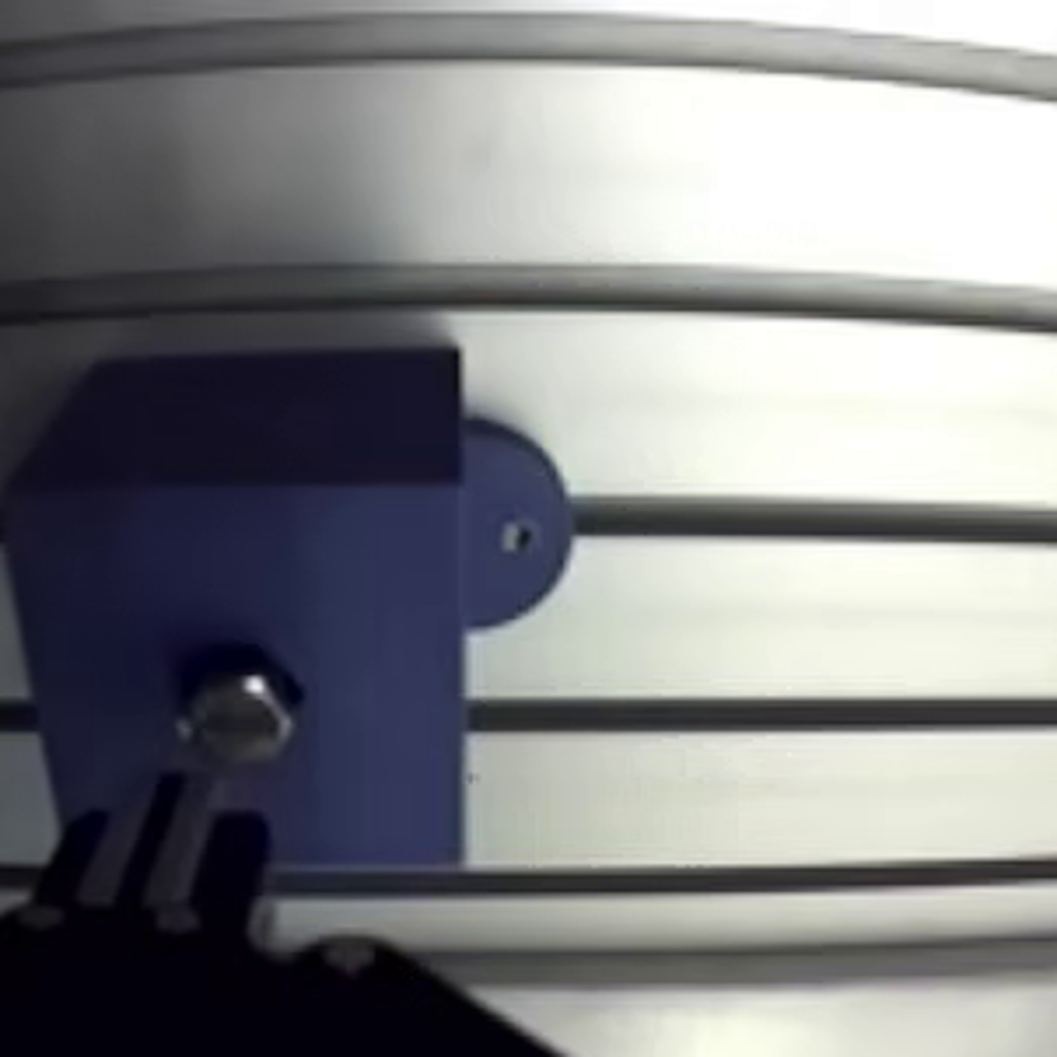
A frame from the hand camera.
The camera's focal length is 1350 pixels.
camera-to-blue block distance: 207 mm
